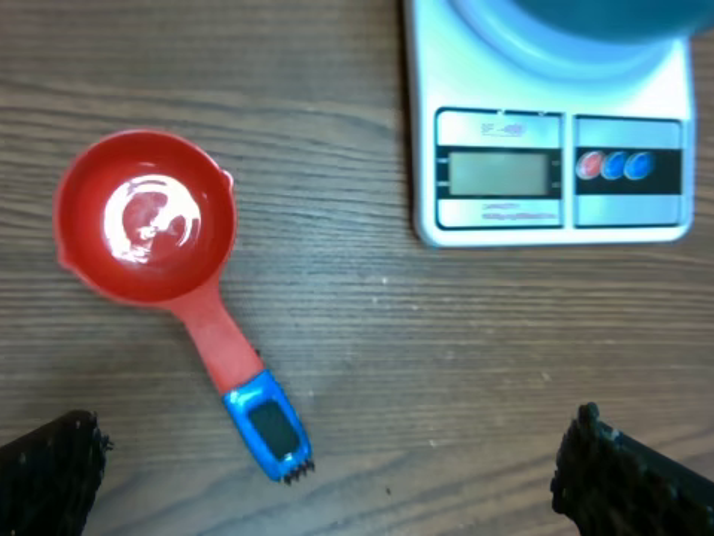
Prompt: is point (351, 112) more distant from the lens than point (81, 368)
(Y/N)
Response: Y

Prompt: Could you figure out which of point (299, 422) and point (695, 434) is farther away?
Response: point (695, 434)

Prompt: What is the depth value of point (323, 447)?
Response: 216 mm

